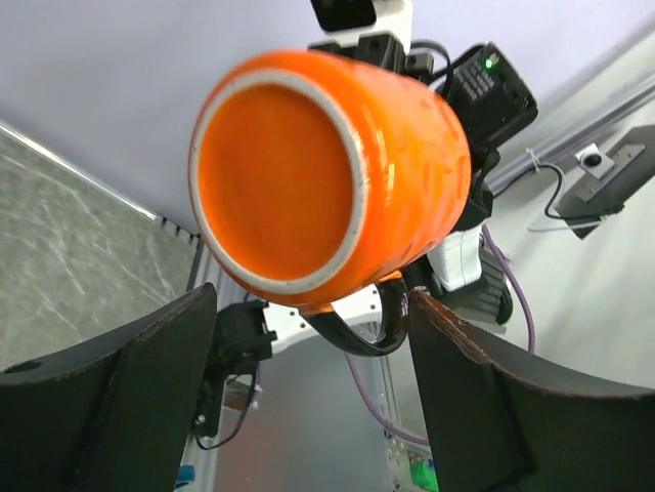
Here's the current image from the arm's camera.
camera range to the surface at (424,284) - 21.8 in
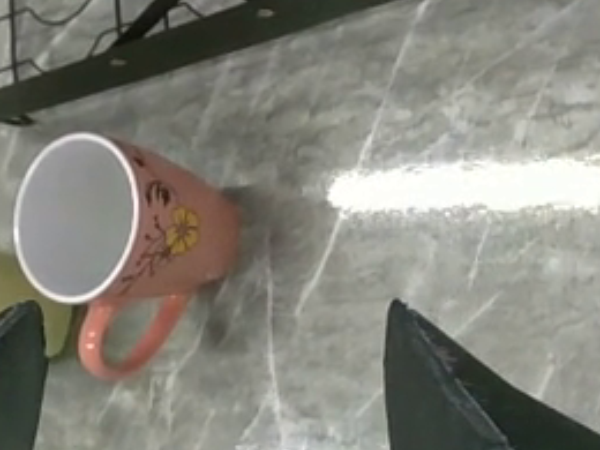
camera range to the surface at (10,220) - 23.5 in
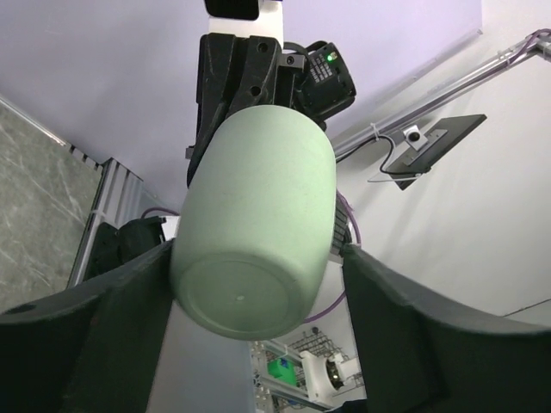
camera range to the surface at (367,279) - 4.4 in
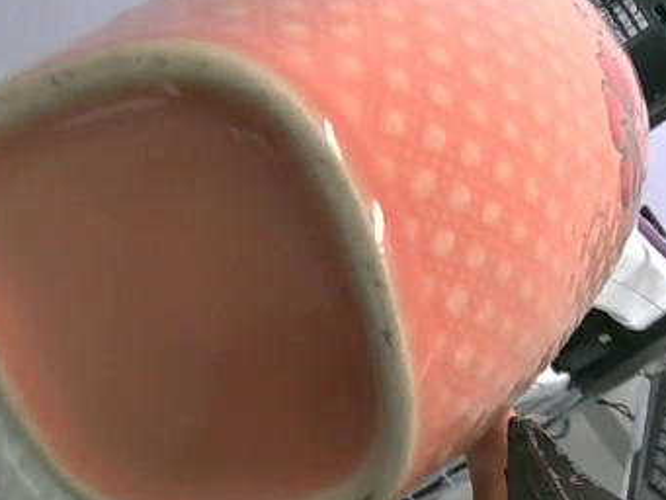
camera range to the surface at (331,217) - 2.6 in
